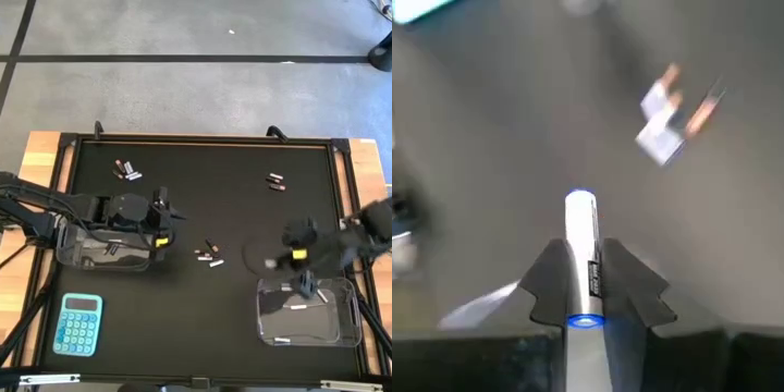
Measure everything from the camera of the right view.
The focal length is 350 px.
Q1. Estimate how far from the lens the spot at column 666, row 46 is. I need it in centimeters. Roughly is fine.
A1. Around 40 cm.

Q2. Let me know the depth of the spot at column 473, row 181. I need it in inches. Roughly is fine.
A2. Around 16 in.

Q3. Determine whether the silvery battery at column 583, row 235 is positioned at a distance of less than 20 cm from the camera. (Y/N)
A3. Y.

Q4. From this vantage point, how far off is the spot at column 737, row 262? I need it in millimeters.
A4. Around 338 mm.

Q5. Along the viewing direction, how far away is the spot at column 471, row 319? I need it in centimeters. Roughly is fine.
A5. Around 38 cm.

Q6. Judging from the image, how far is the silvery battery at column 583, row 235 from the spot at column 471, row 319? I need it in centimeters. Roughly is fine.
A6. Around 33 cm.

